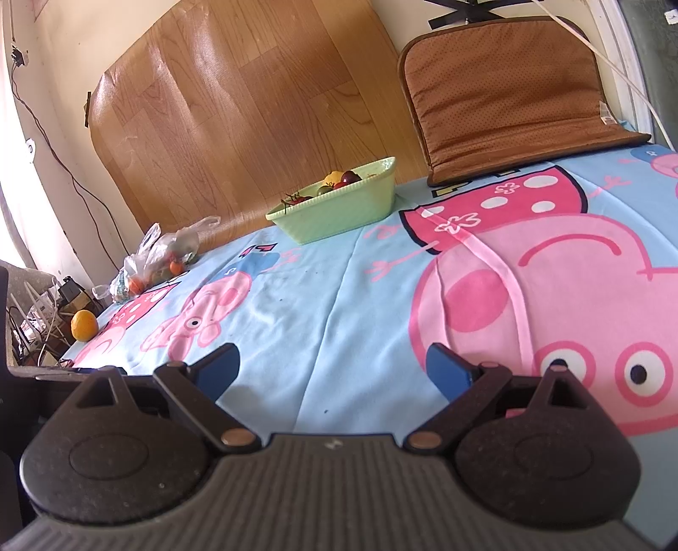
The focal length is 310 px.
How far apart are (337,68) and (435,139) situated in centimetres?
20.3

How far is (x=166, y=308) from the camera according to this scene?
416 mm

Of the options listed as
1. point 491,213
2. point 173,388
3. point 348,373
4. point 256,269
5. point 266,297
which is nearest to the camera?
point 173,388

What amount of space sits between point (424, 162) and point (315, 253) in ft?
0.972

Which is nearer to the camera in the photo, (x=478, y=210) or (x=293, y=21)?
(x=478, y=210)

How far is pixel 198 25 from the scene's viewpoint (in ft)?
1.456

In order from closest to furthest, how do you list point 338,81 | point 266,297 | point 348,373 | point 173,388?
point 173,388, point 348,373, point 266,297, point 338,81

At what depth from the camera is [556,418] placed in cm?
5.1

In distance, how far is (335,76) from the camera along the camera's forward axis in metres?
0.462

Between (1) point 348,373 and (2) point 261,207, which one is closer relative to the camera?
(1) point 348,373

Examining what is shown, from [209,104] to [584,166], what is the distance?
0.634 meters

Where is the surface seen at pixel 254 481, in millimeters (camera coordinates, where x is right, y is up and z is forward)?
(-12, -34, 42)

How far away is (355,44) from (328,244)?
34.6 centimetres

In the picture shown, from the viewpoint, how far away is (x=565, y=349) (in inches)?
4.64

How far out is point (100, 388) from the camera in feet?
0.220

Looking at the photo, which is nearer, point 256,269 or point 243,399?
point 243,399

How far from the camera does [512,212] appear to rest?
0.794 feet

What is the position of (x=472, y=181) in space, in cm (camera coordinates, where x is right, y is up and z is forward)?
(18.0, 11.5, 36.1)

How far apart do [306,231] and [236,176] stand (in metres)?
0.318

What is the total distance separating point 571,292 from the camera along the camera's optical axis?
0.141 m

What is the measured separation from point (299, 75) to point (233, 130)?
175 mm

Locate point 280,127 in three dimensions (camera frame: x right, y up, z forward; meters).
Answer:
(-0.091, 0.265, 0.536)

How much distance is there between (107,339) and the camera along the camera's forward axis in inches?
16.84
